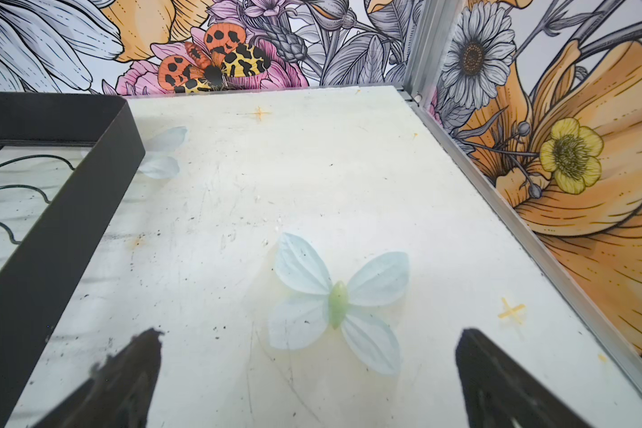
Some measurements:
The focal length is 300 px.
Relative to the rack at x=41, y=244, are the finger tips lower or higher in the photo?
lower
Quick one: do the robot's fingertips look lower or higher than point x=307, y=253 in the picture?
lower
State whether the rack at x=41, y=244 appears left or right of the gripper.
left
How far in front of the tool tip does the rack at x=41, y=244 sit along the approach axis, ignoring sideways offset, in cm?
6.7
